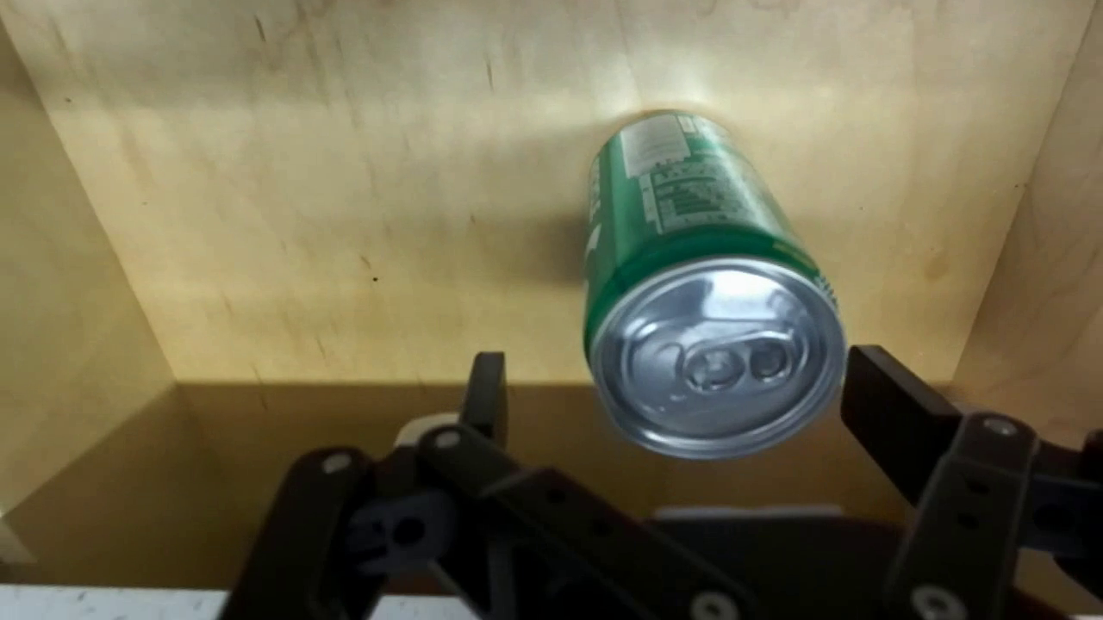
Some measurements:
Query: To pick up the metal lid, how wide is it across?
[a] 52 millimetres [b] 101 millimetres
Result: [a] 52 millimetres
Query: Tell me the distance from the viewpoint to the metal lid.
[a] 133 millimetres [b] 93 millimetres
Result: [a] 133 millimetres
